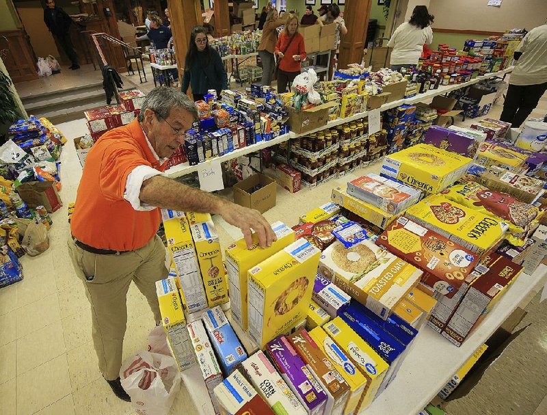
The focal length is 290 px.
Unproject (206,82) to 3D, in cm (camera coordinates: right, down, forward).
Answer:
(-103, -191, 441)

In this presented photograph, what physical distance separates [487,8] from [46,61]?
14568mm

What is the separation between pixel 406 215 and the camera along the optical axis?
66.2 inches

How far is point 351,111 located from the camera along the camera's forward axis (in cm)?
399

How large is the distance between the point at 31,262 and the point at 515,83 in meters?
7.26

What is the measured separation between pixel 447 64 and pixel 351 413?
5923 millimetres

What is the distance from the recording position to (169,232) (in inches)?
46.7

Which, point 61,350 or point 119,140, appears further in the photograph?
point 61,350

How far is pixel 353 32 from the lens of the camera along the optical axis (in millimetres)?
7043

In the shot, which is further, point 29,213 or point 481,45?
point 481,45

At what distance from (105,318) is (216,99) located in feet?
8.78

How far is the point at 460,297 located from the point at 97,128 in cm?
328

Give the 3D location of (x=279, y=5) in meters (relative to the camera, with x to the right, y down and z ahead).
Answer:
(0.29, -10.08, 14.41)

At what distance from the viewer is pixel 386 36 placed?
1235 cm

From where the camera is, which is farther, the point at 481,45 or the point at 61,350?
the point at 481,45

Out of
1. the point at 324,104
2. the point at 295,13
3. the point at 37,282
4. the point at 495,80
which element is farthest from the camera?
the point at 495,80

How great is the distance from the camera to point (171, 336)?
1243 mm

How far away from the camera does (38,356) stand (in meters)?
2.29

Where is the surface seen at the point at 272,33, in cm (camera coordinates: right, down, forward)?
(-2, -373, 622)

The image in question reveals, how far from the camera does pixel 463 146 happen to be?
2.36m

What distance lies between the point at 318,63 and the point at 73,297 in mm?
8616

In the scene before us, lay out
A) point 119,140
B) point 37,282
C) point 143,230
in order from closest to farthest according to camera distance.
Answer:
1. point 119,140
2. point 143,230
3. point 37,282

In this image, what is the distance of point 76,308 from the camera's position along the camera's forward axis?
2631 mm
